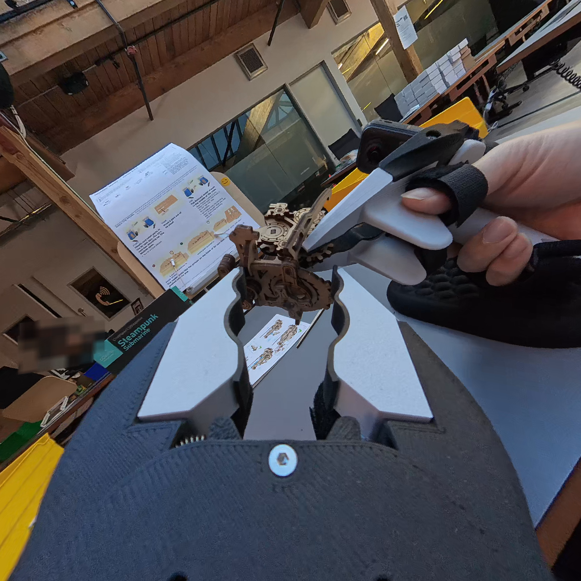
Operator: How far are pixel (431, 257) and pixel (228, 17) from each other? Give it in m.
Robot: 5.44 m
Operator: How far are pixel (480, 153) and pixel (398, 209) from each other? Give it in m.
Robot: 0.09 m
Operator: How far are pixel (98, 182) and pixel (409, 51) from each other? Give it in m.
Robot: 4.86 m
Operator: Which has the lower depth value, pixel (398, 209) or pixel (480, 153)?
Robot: Pixel (398, 209)
